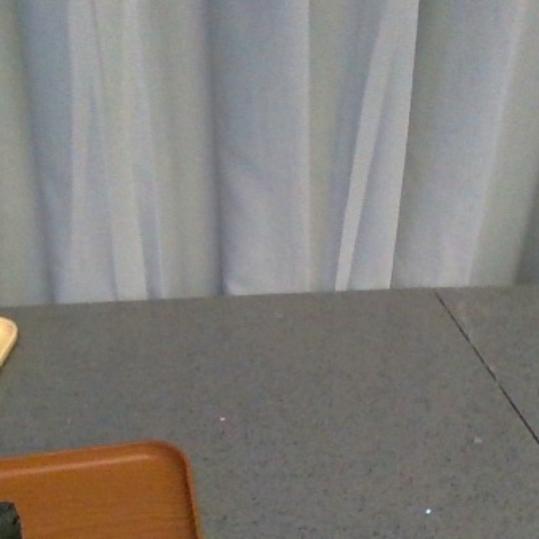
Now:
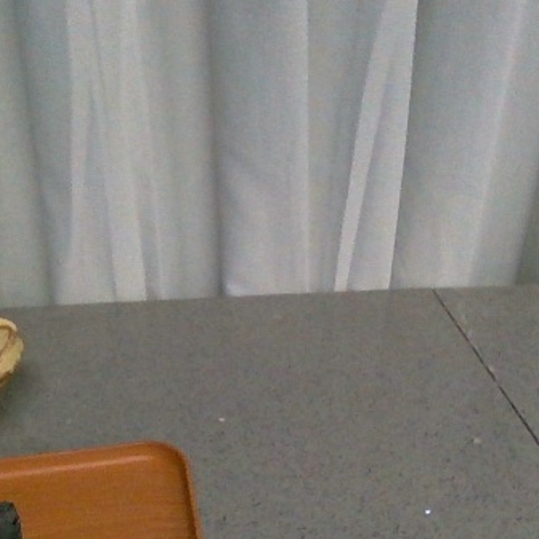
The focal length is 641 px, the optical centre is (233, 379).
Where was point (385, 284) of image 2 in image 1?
[386, 284]
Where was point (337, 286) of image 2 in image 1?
[338, 285]
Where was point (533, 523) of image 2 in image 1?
[533, 523]
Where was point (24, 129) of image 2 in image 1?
[25, 127]
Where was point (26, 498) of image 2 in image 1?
[26, 497]
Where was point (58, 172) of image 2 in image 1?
[59, 170]
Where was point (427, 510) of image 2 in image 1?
[428, 510]
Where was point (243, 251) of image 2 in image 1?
[243, 250]
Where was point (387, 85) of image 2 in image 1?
[388, 85]
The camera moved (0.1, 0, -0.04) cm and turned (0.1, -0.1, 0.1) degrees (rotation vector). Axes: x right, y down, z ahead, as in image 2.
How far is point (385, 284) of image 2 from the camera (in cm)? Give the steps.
In image 1: (386, 284)
Lens distortion: small
Without the rotation = (386, 284) rotated by (-0.1, 0.1, -0.1) degrees = (387, 285)
Parallax in x = 387 - 385 = 2 px, too small to triangulate
Depth by eye ≈ 69.1 cm
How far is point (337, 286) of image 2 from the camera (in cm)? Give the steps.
In image 1: (338, 285)
Lens distortion: small
Without the rotation = (338, 285) rotated by (-0.1, 0.1, -0.1) degrees = (339, 286)
Parallax in x = 339 - 337 = 2 px, too small to triangulate
Depth by eye ≈ 69.3 cm
